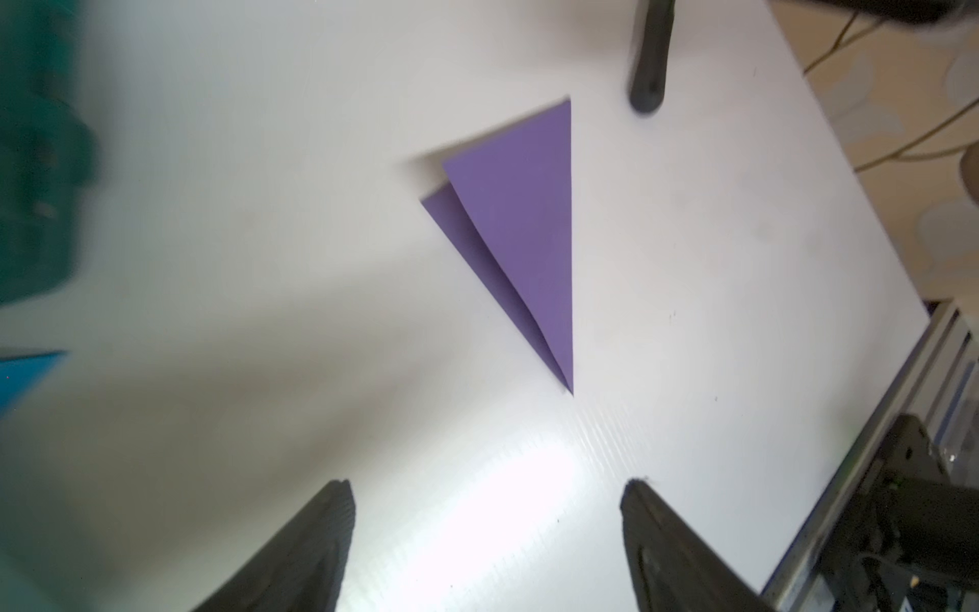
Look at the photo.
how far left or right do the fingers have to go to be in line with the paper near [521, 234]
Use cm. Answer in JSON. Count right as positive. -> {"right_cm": 2.2}
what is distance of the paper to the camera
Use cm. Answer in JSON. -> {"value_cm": 21.9}
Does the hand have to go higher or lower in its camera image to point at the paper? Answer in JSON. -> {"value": "up"}
